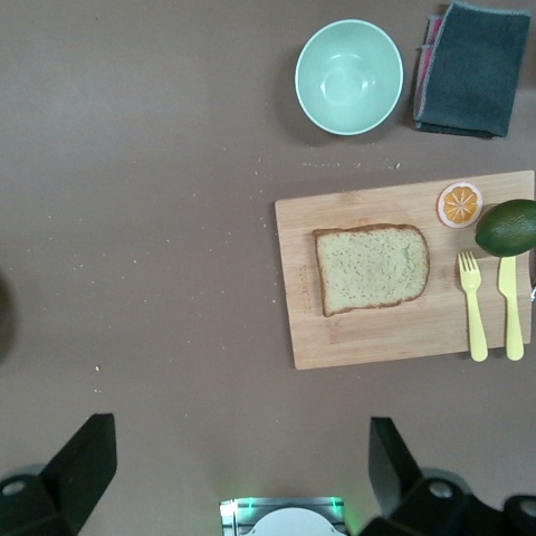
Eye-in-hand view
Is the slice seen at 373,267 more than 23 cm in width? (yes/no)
no
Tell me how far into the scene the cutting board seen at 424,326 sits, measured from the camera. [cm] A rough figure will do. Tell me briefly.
Its depth is about 59 cm.
